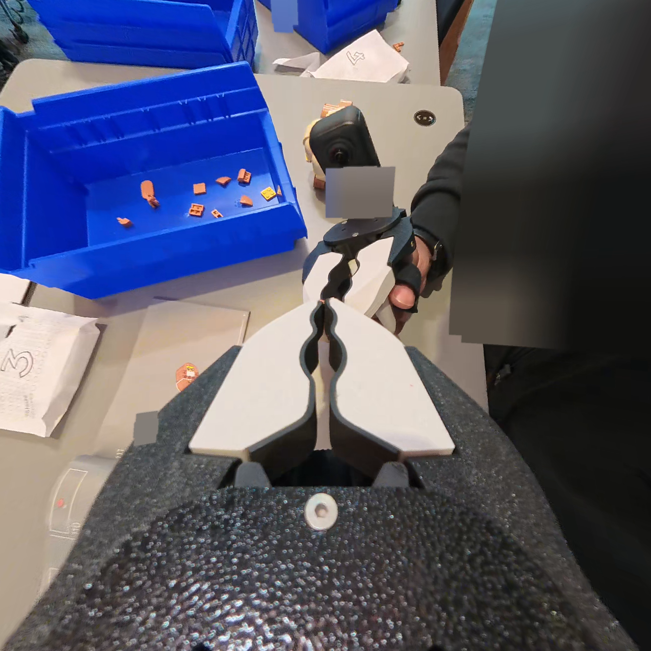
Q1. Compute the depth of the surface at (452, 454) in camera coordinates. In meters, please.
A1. 0.063m

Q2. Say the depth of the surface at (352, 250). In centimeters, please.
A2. 24.1cm

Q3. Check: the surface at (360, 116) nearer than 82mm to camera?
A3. no

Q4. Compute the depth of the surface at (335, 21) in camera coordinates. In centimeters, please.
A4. 54.5cm

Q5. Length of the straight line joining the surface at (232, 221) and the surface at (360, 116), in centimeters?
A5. 14.3cm

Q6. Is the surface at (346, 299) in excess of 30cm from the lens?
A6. no

